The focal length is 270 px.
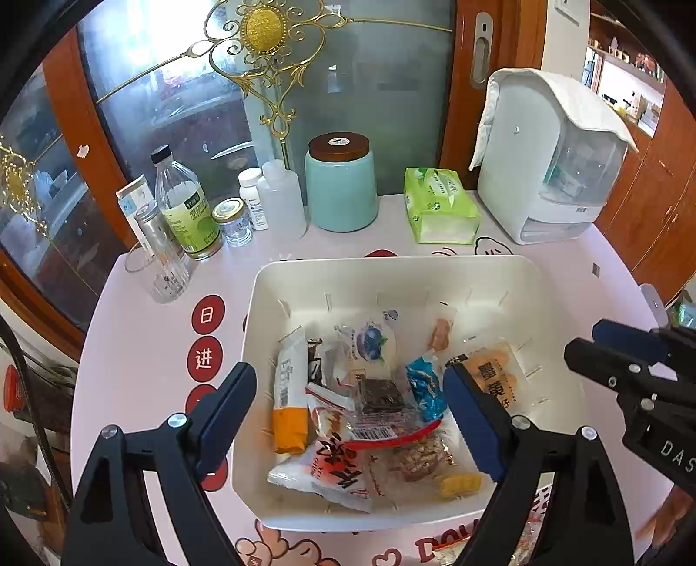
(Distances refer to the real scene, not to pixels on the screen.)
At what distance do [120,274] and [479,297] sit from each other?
63.5cm

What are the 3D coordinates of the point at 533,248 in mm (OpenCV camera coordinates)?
(334, -83, 386)

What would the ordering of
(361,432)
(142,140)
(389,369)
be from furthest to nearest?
(142,140), (389,369), (361,432)

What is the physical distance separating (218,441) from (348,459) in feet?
0.478

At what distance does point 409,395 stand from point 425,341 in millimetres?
85

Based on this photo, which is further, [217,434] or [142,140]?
[142,140]

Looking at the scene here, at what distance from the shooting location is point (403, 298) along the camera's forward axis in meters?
0.313

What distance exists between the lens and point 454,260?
0.867 ft

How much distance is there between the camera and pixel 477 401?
8.0cm

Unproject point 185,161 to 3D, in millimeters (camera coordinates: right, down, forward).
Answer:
(-272, -227, 352)

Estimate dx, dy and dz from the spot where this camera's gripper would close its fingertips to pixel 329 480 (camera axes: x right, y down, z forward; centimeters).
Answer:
(-1.2, 10.6, 3.7)

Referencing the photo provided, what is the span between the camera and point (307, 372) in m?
0.252

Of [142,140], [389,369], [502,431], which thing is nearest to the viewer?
[502,431]

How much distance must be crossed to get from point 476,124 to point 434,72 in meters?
0.124

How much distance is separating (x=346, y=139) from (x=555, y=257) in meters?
0.411

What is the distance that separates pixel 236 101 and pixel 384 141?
10.44 inches

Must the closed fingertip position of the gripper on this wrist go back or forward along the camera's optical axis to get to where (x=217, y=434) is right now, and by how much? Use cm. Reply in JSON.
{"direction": "back", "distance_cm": 5.9}

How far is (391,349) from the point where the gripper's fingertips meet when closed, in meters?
0.140

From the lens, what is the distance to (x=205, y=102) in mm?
288

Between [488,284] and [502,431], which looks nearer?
[502,431]

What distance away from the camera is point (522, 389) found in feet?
0.727

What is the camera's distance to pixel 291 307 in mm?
320

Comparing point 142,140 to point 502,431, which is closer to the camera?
point 502,431

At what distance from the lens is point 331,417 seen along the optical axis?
0.205m

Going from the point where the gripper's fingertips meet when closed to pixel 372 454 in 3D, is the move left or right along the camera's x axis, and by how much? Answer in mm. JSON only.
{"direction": "right", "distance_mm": 23}

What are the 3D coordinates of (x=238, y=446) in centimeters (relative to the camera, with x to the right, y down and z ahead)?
(-8.2, 11.5, 16.9)

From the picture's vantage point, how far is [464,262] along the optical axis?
0.267 m
